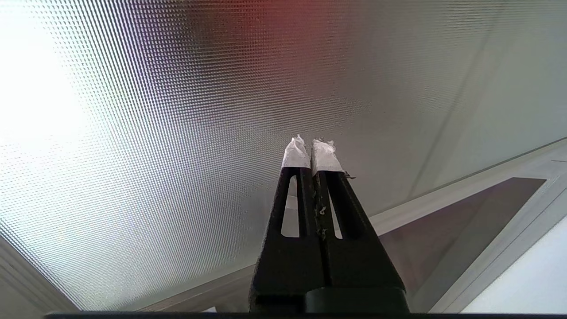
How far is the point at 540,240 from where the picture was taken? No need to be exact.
0.47 m
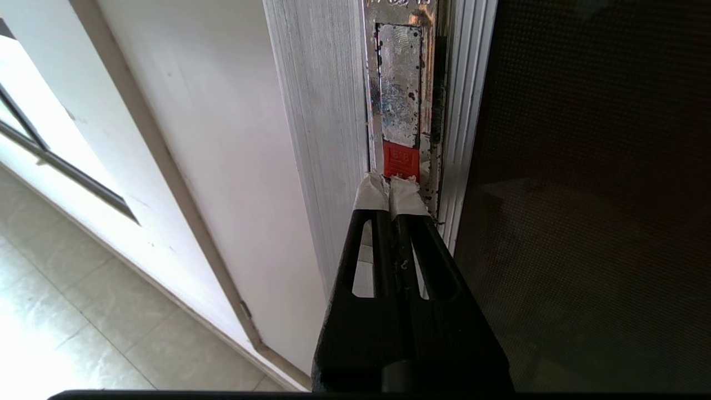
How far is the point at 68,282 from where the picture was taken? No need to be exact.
1.90 m
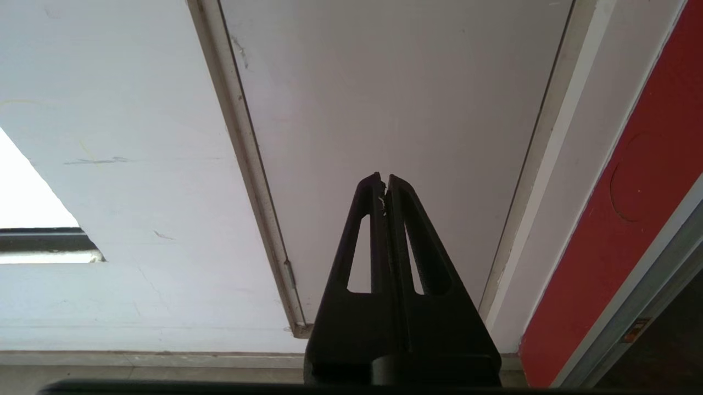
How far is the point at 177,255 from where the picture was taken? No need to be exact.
0.82 m
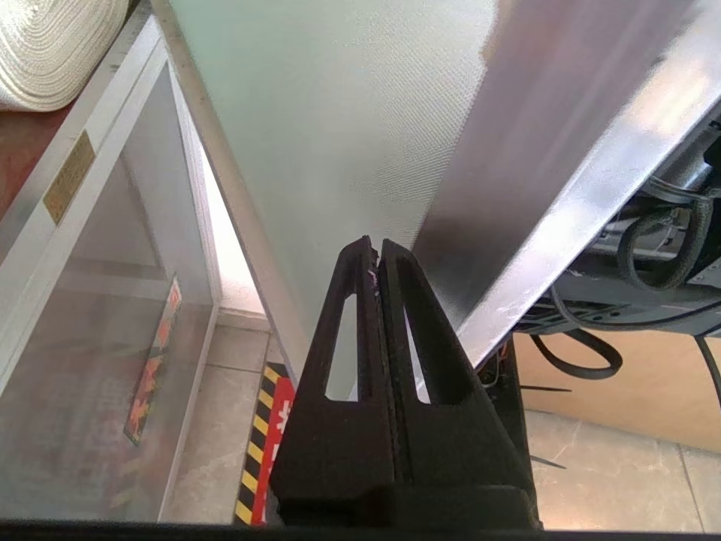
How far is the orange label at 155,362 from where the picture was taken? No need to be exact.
0.78 m
